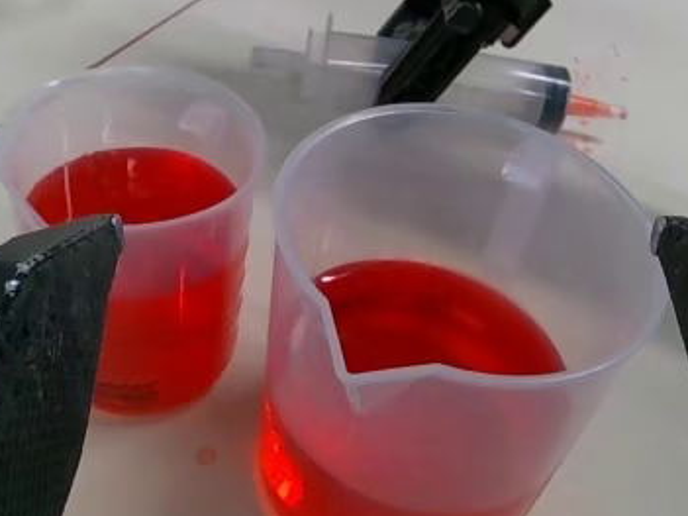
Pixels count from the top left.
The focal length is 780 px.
**How far from the camera would you say point (289, 358) is in metres? No need to be exact.**
0.18 m

**Length of the straight line joining point (675, 240) and point (314, 61) in metres? No need to be exact.**
0.28 m

**What's the distance to point (93, 155) from the camera position in metres? No need to be exact.**
0.24 m

**Point (100, 30) — depth in metres? No need to be exact.**
0.40 m

**Point (528, 220) is it farther from camera than point (675, 240)? True or false?**
true

**Which one is closer up, point (314, 61) or point (361, 252)?**
point (361, 252)

